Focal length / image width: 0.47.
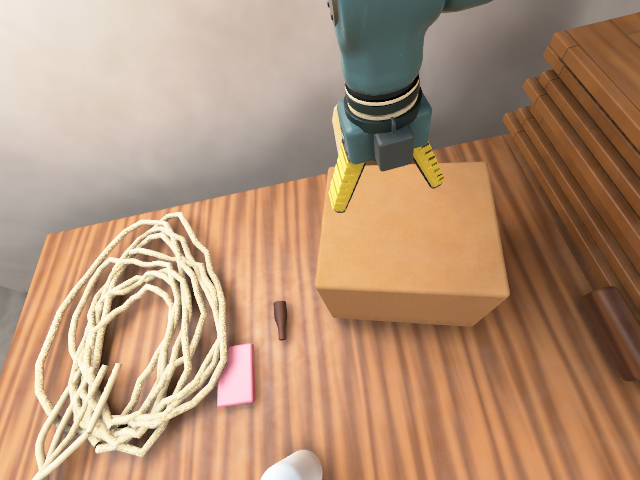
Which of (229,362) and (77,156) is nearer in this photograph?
(229,362)

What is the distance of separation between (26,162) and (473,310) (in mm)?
1404

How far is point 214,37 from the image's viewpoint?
30.90 inches

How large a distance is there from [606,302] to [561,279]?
0.328ft

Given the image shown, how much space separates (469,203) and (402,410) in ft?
1.351

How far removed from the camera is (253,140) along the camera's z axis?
3.576 feet

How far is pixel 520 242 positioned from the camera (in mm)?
714

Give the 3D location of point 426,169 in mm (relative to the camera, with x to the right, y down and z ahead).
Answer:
(121, -80, 353)

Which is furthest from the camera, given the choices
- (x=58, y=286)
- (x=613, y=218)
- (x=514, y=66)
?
(x=514, y=66)

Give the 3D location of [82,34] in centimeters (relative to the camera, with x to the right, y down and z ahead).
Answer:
(-56.6, -49.0, 74.2)

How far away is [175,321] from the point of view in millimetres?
736

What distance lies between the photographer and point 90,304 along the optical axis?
83.9 cm

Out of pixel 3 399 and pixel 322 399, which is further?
pixel 3 399

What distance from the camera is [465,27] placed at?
844 mm

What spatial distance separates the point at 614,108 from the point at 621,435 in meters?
0.550

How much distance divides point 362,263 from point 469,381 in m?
0.335

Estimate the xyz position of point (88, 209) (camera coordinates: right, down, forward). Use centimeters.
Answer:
(-96.4, -12.7, 129.6)

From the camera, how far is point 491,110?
1112 millimetres

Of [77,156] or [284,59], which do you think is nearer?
[284,59]

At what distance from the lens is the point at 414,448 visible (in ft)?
1.883

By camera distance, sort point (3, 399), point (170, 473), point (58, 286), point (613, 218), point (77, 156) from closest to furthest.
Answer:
1. point (613, 218)
2. point (170, 473)
3. point (3, 399)
4. point (58, 286)
5. point (77, 156)

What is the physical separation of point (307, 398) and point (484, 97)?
1.083m

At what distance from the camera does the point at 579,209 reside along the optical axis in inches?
25.29
